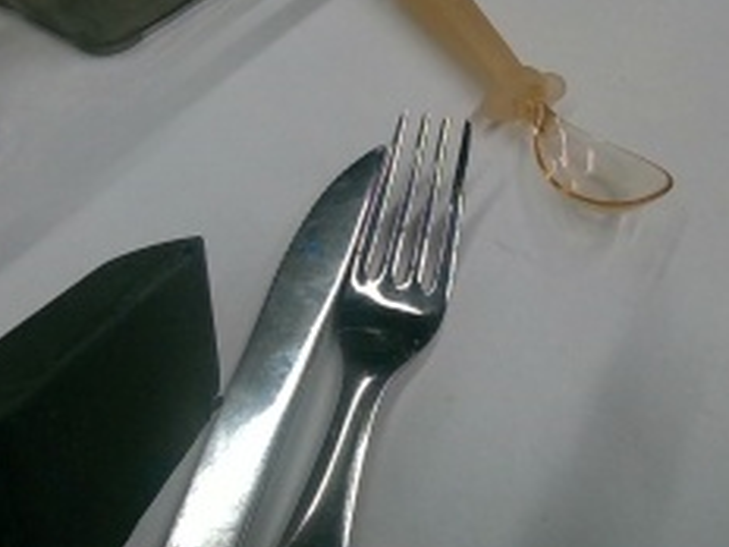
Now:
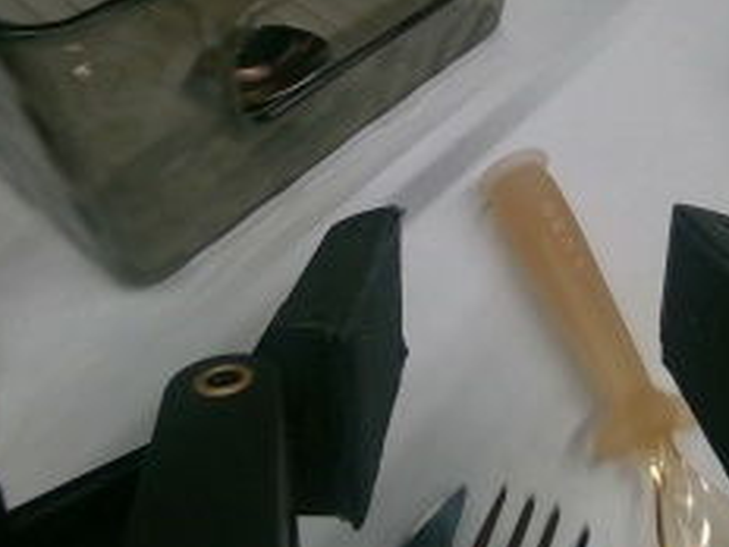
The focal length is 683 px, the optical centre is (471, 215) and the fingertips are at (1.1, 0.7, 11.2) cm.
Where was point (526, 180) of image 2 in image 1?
out of view
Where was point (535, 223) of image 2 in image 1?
out of view
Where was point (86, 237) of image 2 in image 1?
[59, 16]
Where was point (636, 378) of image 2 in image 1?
[508, 62]
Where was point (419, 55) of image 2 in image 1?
out of view
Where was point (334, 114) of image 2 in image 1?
out of view
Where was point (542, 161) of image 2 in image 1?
out of view
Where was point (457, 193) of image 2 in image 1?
out of view
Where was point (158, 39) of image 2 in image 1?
out of view
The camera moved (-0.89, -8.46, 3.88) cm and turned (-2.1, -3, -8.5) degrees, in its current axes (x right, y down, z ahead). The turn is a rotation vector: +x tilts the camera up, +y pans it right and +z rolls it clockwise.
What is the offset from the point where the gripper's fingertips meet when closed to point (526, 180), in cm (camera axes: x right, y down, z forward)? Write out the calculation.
Match in image 1: out of view, so can't triangulate
Depth by eye: about 18.0 cm
Right of the camera = (x - centre x) * depth / focal length = (526 - 471) * 18.0 / 683 = 1.4 cm
Down from the camera = (y - centre y) * depth / focal length = (180 - 215) * 18.0 / 683 = -0.9 cm
Offset = (right, down, depth) - fingertips = (1.4, -0.9, 18.0) - (1.1, 0.7, 11.2) = (0.3, -1.6, 6.8) cm
Between the fingers? no
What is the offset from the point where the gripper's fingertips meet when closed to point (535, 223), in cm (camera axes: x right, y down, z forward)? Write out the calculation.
Match in image 1: out of view, so can't triangulate
Depth by eye: about 17.4 cm
Right of the camera = (x - centre x) * depth / focal length = (535 - 471) * 17.4 / 683 = 1.6 cm
Down from the camera = (y - centre y) * depth / focal length = (223 - 215) * 17.4 / 683 = 0.2 cm
Offset = (right, down, depth) - fingertips = (1.6, 0.2, 17.4) - (1.1, 0.7, 11.2) = (0.5, -0.5, 6.2) cm
Between the fingers? no
